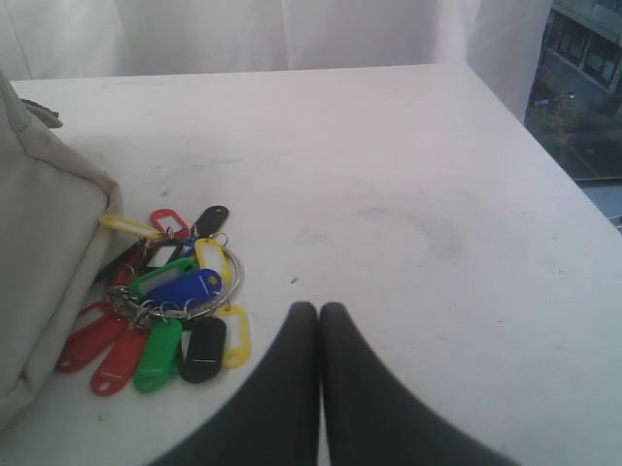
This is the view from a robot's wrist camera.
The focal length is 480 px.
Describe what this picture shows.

A bunch of red, green, blue, yellow and black key tags on a metal ring lies on a white surface beside a light grey object, with a dark pointed shape at the bottom edge.

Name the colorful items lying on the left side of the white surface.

Plastic key tags on a ring

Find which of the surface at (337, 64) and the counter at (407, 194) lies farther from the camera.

The surface at (337, 64)

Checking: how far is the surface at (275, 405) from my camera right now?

Approx. 0.074 m

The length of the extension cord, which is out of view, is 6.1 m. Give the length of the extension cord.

The extension cord is 6.1 m long.

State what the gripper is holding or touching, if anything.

The gripper does not appear to be holding anything.

